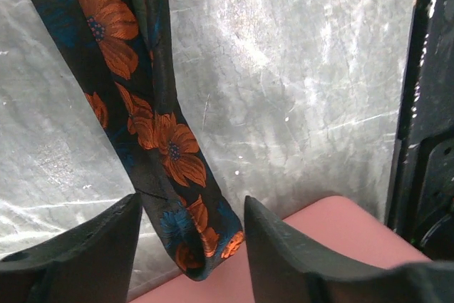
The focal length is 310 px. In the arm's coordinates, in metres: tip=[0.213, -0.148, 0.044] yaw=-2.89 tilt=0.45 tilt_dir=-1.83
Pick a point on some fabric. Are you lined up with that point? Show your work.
Fabric: at (118, 61)
Going straight down, the gripper lands at: (190, 196)
Offset right in the image ≈ -0.028 m
Offset up in the image ≈ 0.063 m
Image right, in the arm's axes = (cos(yaw), sin(yaw)) = (cos(-2.89), sin(-2.89)) = (-0.969, -0.249)
Image up, in the arm's axes = (-sin(yaw), cos(yaw)) = (0.249, -0.969)
Move = offset right · image right + offset up · image up = -0.028 · (-0.969, -0.249) + 0.063 · (0.249, -0.969) = (0.043, -0.054) m
New position = tip + move = (0.213, -0.148) + (0.043, -0.054) = (0.256, -0.202) m
Length of the move = √(0.043² + (-0.054)²) = 0.069 m
Lined up (within 0.02 m)? 0.069 ≥ 0.02, so no
